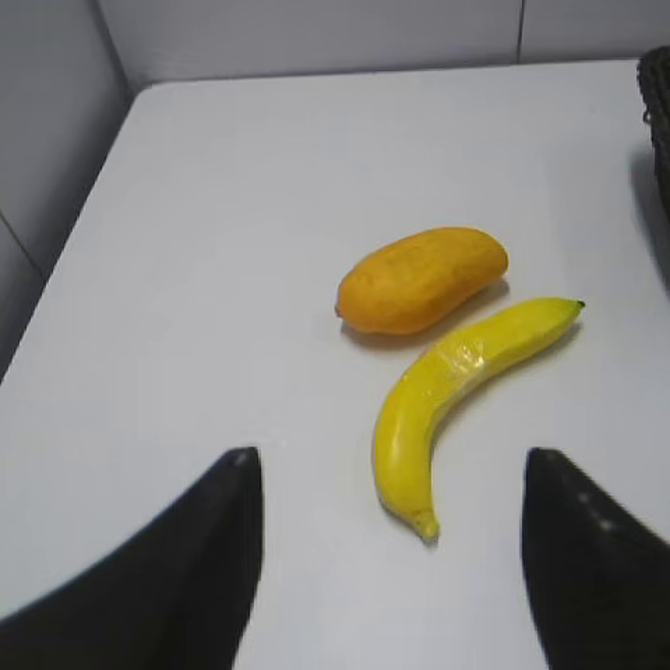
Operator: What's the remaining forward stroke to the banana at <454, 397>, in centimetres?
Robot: Roughly 25 cm ahead of the tips.
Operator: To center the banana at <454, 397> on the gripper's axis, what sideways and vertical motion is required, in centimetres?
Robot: It's 4 cm to the right and 11 cm down in the gripper's frame.
